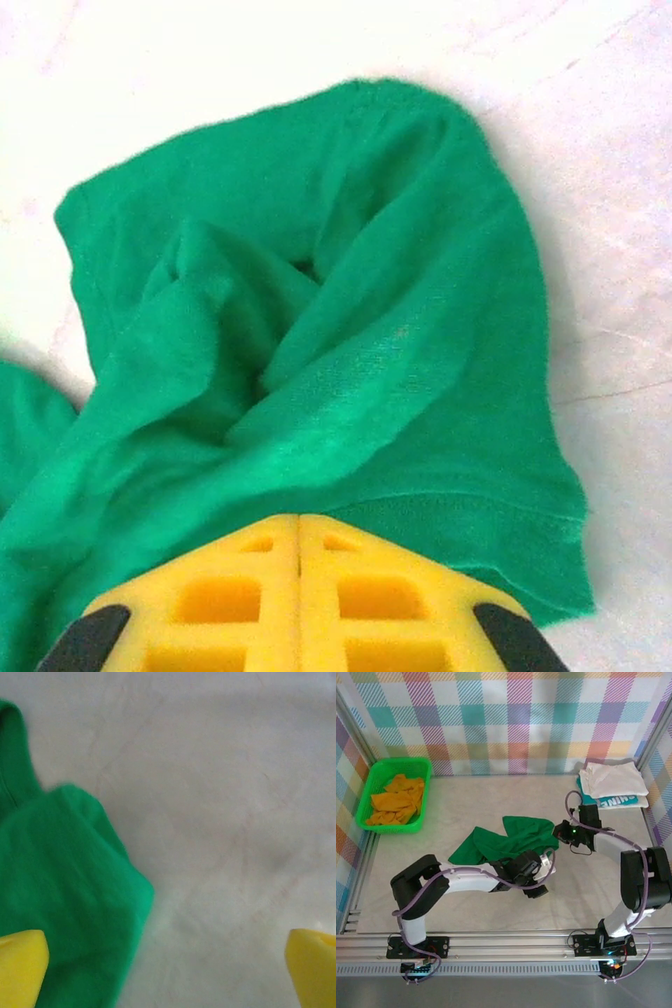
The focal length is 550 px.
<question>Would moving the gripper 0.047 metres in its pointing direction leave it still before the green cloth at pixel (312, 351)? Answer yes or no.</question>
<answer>yes</answer>
